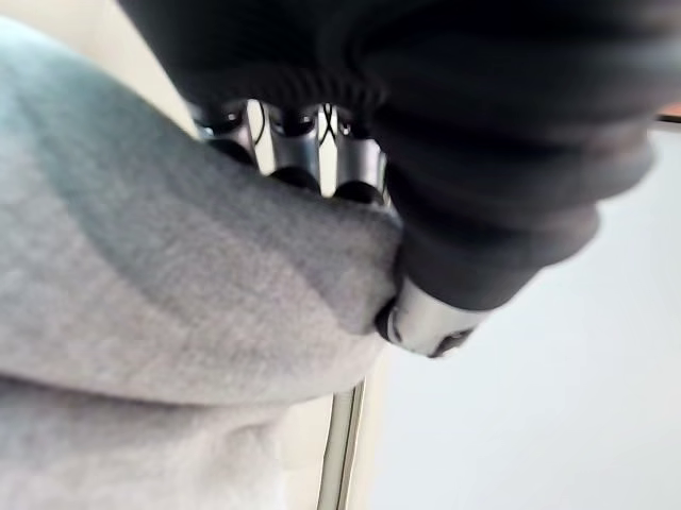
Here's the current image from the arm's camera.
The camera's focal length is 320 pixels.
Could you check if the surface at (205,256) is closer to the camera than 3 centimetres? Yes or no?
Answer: No.
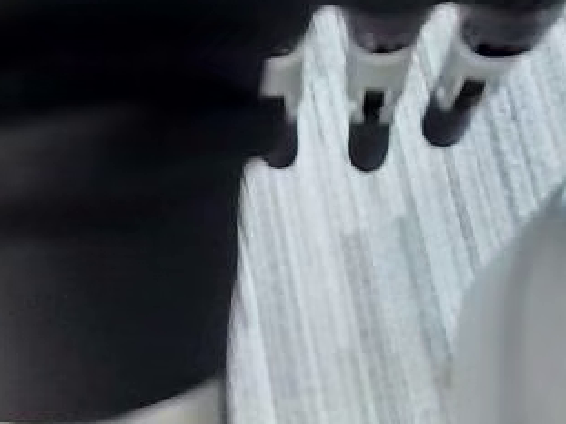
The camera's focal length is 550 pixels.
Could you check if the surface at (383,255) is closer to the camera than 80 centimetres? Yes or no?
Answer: Yes.
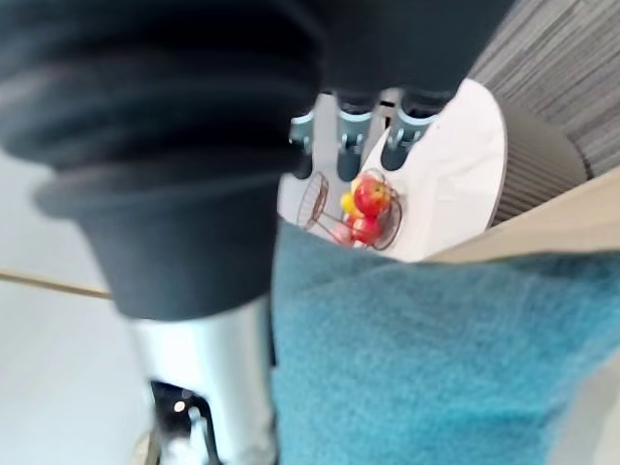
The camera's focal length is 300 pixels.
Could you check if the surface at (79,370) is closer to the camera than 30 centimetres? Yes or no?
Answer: No.
